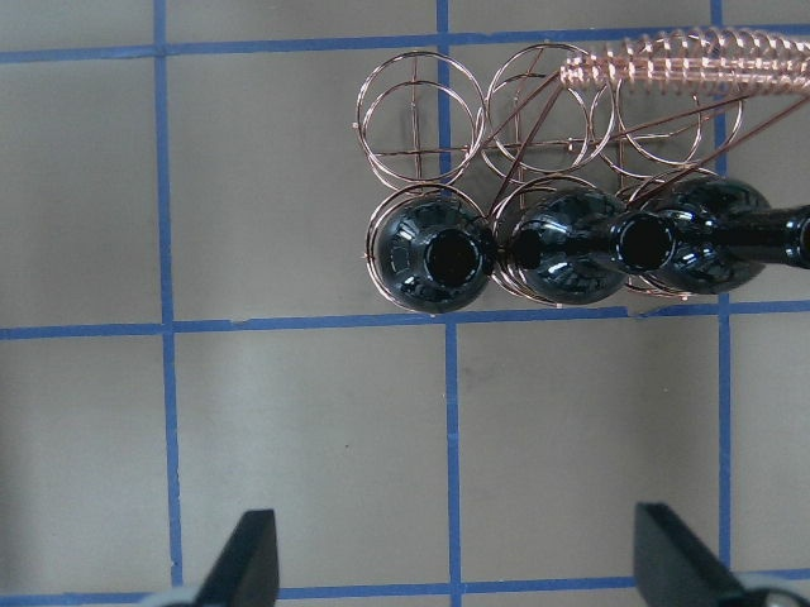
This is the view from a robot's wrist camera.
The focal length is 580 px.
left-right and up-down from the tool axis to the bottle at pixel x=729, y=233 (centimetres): right by 15.5 / up by 8.2
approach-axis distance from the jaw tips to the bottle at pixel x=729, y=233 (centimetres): 15.2
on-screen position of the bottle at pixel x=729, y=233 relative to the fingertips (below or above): above
